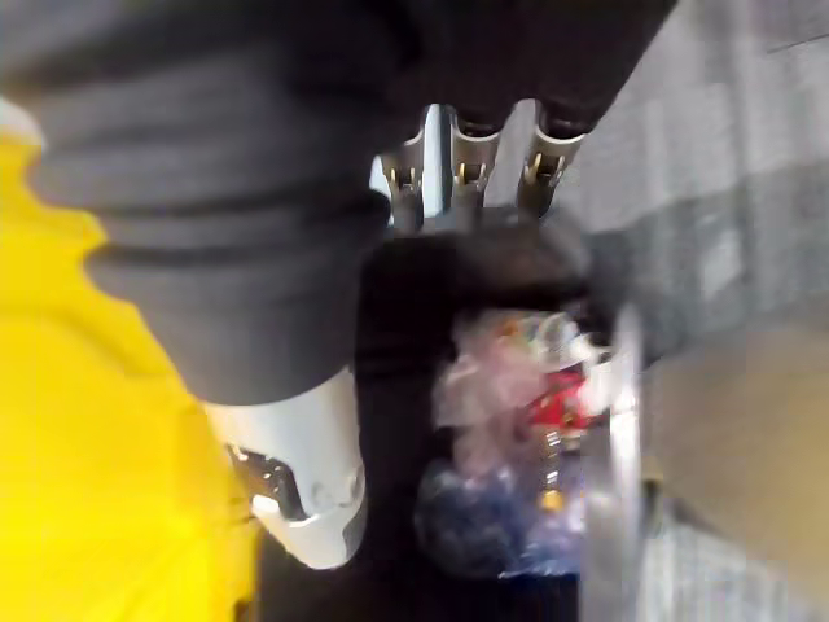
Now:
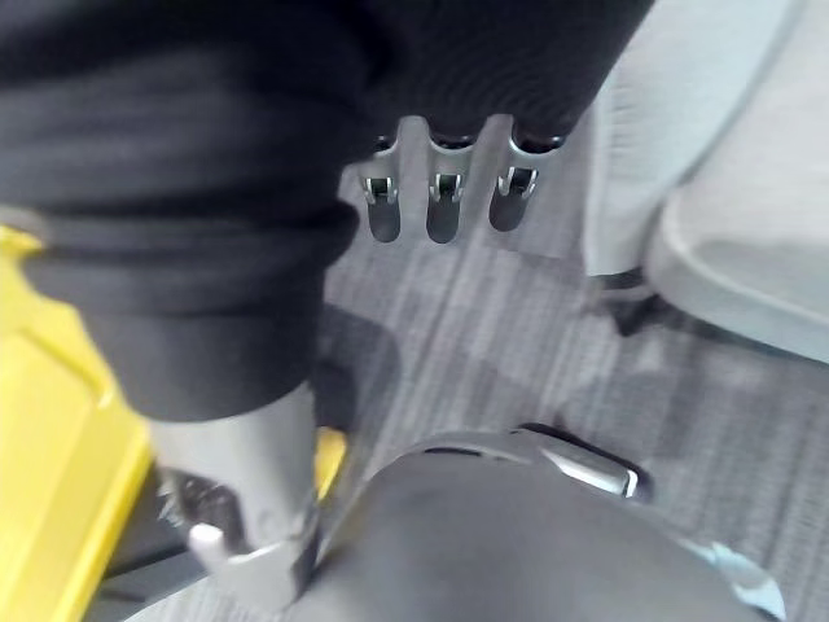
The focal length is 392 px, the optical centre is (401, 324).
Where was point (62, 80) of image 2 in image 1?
on the gripper
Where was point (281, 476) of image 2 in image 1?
on the gripper
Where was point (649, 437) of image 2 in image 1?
out of view
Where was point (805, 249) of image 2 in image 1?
out of view
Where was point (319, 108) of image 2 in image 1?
on the gripper
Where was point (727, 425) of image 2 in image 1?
out of view
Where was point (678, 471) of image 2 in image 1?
out of view
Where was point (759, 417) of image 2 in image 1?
out of view
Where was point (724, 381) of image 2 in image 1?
out of view
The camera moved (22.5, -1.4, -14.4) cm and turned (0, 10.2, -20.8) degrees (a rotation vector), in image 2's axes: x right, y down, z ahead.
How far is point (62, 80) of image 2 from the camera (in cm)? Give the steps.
Match in image 1: it moves with the camera, so can't triangulate
Depth by eye ≈ 3.0 cm
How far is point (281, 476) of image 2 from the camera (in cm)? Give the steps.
Match in image 1: it moves with the camera, so can't triangulate
Depth by eye ≈ 6.2 cm
